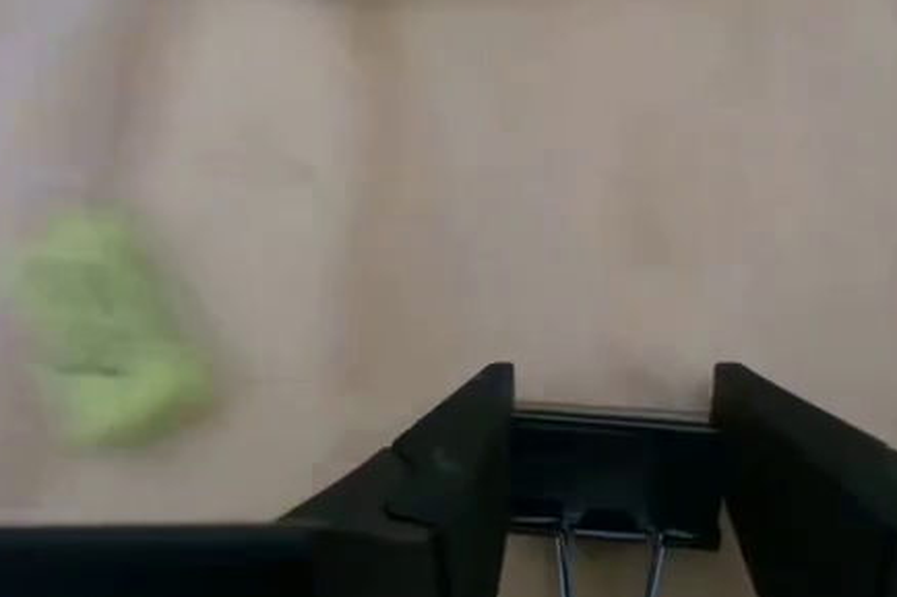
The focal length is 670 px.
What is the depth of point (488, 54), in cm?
14.1
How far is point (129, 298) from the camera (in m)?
0.120
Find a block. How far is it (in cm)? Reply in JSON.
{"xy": [100, 323], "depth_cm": 12.0}
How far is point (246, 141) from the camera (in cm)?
13.6
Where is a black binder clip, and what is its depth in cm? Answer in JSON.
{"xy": [610, 463], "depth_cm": 9.5}
